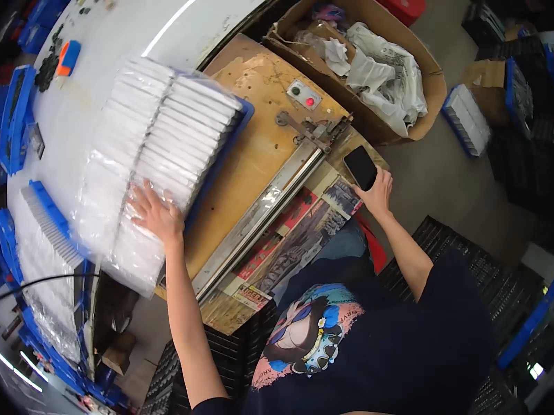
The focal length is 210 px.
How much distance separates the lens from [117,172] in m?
0.390

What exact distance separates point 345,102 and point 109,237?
0.758m

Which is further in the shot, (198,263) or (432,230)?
(432,230)

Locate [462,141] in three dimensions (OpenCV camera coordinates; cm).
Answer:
(165.8, -57.6, 130.2)

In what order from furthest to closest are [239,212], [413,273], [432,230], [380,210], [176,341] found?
[432,230] → [239,212] → [380,210] → [413,273] → [176,341]

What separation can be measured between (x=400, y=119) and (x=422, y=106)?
0.335 ft

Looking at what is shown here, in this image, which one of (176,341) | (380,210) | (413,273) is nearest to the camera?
(176,341)

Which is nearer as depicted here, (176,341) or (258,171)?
(176,341)

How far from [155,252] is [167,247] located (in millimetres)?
70

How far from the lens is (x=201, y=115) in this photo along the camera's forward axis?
374 millimetres

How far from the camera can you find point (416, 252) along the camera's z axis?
383 millimetres

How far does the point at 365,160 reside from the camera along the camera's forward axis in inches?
22.99

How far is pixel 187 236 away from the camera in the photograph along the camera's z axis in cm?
61.9

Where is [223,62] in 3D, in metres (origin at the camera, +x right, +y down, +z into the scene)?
(-0.147, -0.392, 0.469)

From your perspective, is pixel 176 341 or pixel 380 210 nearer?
pixel 176 341

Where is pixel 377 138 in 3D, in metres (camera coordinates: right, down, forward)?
(0.354, -0.241, 0.668)

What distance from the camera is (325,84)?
1.743ft

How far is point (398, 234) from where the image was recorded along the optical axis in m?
0.436

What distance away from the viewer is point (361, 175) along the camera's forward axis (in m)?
0.602

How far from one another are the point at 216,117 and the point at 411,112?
681 millimetres

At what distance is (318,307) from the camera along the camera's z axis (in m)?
0.264

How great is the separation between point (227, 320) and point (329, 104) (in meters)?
0.852

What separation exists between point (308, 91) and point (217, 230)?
1.534 ft
